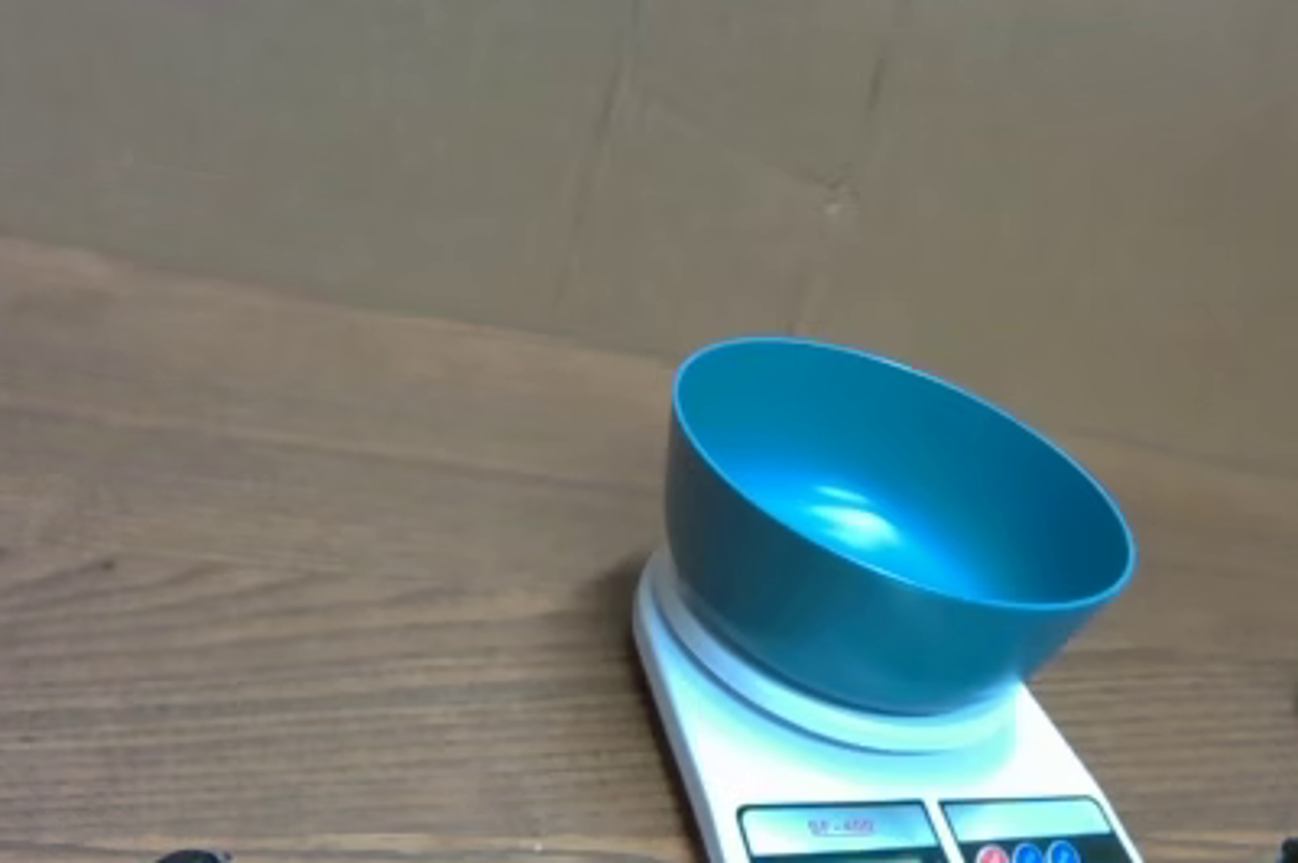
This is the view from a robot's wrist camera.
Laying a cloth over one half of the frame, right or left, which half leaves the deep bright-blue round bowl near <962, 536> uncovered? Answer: Left.
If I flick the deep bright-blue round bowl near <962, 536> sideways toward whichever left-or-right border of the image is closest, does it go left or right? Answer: Right.
